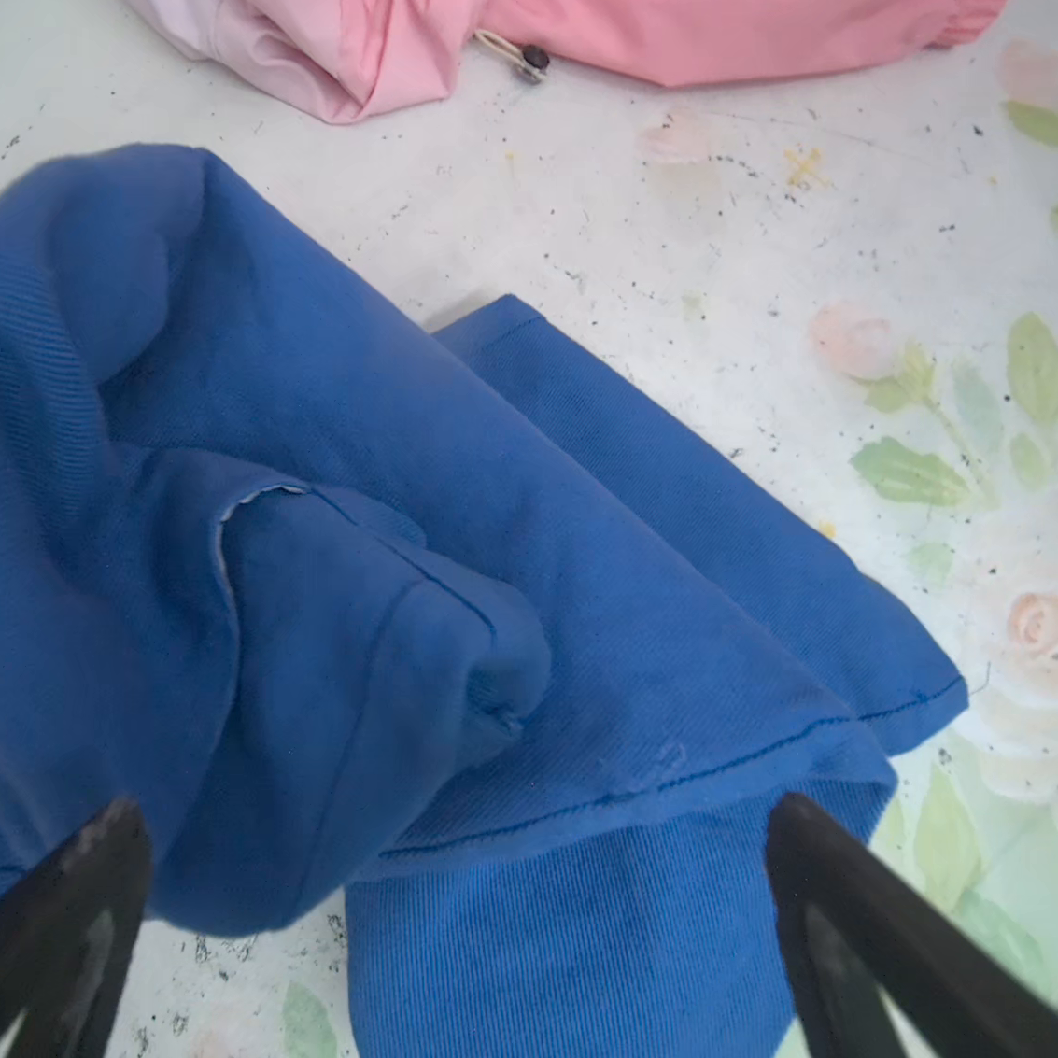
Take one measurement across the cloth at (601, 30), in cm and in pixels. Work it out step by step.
Real span ≈ 41.4 cm
Endpoints: (157, 30), (981, 30)
Apparent span = 981 - 157 = 824 px
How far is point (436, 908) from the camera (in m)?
0.166
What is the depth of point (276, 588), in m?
0.139
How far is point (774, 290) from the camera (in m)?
0.305
